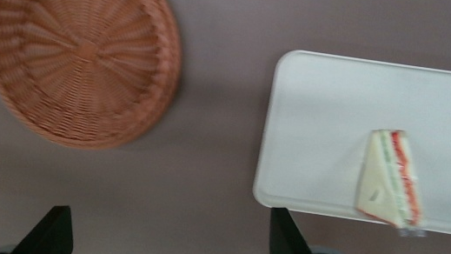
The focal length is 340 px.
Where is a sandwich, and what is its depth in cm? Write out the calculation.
Position in the image: (392, 177)
Opposite edges: (388, 223), (393, 131)
Span in pixels = sqrt((393 - 388)**2 + (223 - 131)**2) = 92 px
True span ~ 14.0 cm
Distance = focal length * true span / span in pixels = 340 * 14.0 / 92 = 51.7 cm
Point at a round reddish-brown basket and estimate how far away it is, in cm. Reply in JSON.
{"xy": [83, 46], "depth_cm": 51.9}
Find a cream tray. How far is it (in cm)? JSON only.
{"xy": [327, 116], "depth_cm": 53.3}
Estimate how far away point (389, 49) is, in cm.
50.2
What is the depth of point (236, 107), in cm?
54.1
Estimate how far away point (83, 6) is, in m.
0.504
